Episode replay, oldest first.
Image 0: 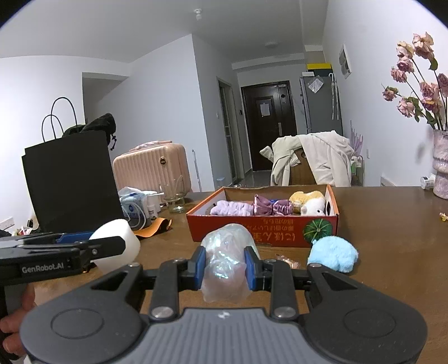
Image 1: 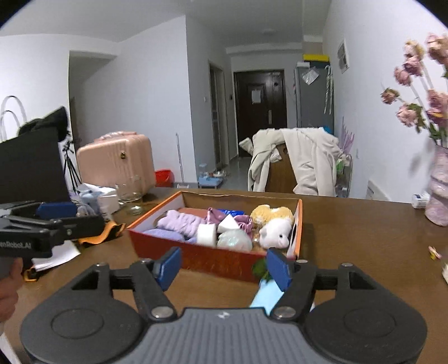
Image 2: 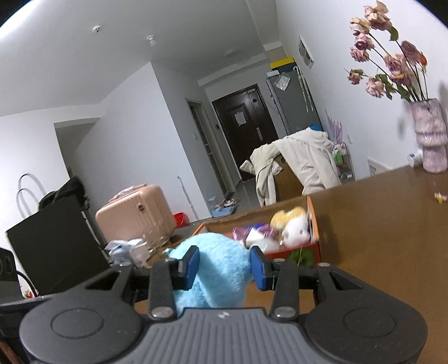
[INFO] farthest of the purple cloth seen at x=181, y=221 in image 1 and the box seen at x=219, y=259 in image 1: the purple cloth
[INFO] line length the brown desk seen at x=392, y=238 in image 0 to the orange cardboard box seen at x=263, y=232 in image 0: 29 cm
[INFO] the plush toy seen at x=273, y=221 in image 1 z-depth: 42 cm
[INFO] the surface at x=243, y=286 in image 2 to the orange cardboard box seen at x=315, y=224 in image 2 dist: 29 cm
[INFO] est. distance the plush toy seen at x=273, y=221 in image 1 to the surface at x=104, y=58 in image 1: 384 cm
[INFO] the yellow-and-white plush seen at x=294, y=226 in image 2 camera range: 45 cm
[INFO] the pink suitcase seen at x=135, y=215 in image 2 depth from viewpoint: 74 cm
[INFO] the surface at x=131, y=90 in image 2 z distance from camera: 270 cm
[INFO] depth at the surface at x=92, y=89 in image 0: 300 cm
